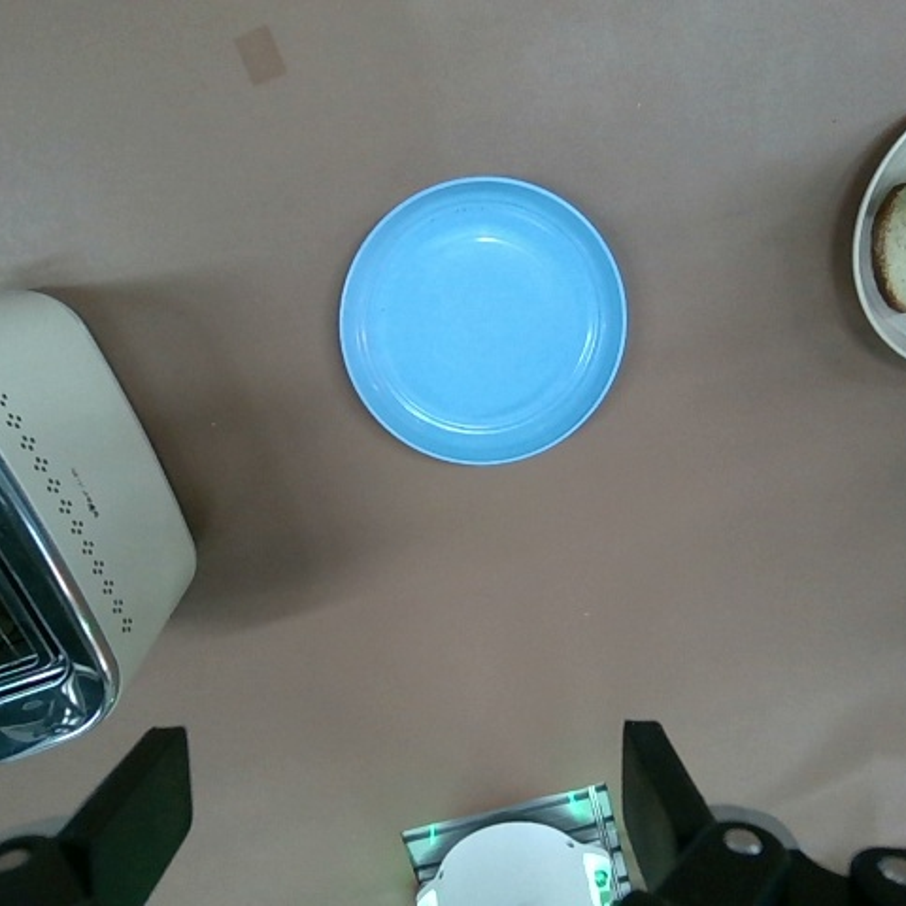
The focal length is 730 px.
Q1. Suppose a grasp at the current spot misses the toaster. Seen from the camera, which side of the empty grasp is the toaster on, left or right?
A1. left

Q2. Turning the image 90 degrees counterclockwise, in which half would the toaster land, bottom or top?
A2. bottom

